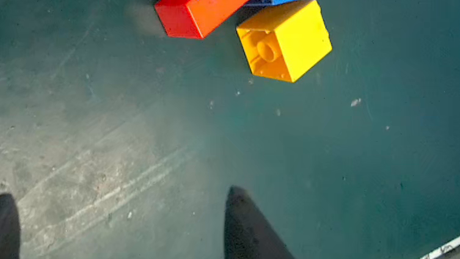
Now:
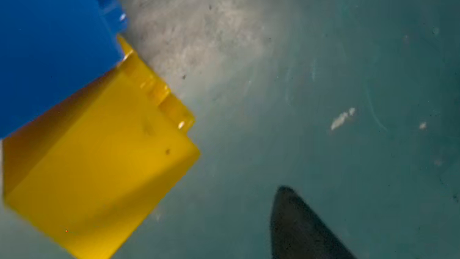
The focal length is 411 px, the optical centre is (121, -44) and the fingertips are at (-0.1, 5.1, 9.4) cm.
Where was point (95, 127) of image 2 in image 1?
[306, 15]
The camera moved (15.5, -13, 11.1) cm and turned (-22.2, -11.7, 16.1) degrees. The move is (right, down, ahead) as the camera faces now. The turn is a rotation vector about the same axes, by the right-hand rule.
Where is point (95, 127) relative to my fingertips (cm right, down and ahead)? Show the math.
Match in image 1: (306, 15)
Lens distortion: small
Corrected for the turn = (306, 15) rotated by (22.2, 11.7, -16.1) degrees = (418, -226)
Parallax in y = -226 - 127 = -353 px
Pixels from centre = -226 - (-44) = -182 px
Depth = (focal length * move down - pixels from centre * move ahead) / parallax = (411 * (-13) - (-182) * 11.1) / (-353) = (-5343 - (-2020.2)) / (-353) = -3322.8 / (-353) = 9.4 cm
Right of the camera: about -0.6 cm
Down from the camera: about 3.6 cm
Offset = (right, down, depth) - fingertips = (-0.6, 3.6, 9.4) - (-0.1, 5.1, 9.4) = (-0.5, -1.5, 0.0) cm
Between the fingers? maybe
